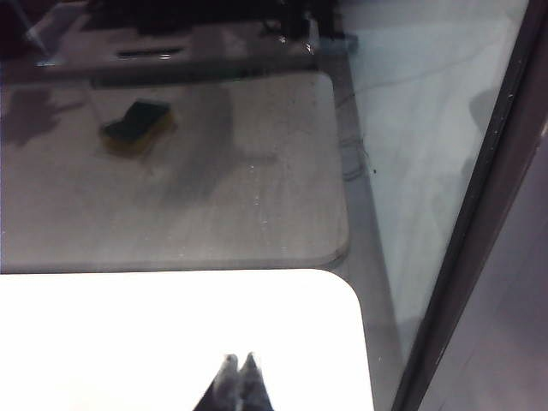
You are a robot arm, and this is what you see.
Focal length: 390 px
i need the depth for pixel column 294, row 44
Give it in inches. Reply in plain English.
The depth of pixel column 294, row 44 is 31 in.

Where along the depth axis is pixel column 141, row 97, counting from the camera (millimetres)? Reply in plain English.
Pixel column 141, row 97 lies at roughly 739 mm from the camera.

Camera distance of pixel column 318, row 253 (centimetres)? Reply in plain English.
The z-distance from the camera to pixel column 318, row 253 is 44 cm.

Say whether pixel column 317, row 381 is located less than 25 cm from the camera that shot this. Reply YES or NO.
NO.

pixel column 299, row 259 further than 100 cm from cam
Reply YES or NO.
NO.

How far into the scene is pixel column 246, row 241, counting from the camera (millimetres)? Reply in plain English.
The estimated depth of pixel column 246, row 241 from the camera is 464 mm.

